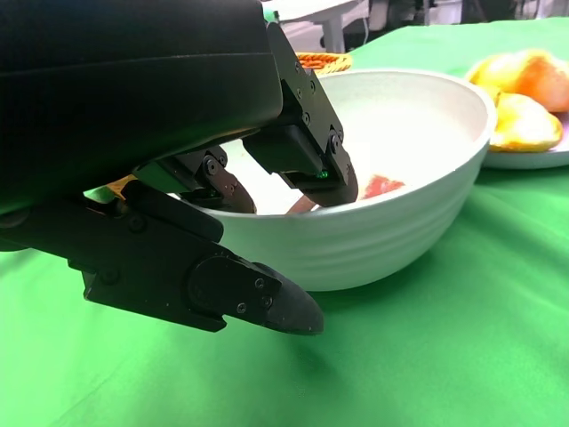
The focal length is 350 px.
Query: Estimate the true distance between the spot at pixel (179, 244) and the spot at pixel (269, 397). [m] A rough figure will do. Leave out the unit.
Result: 0.12
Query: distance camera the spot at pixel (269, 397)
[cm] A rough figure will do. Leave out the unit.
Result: 18
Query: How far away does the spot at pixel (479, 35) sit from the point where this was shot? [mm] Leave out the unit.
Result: 639
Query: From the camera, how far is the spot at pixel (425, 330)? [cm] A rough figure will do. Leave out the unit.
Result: 20
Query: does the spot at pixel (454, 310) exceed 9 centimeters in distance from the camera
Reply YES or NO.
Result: YES.
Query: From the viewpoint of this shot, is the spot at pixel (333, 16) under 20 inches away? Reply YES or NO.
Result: NO.
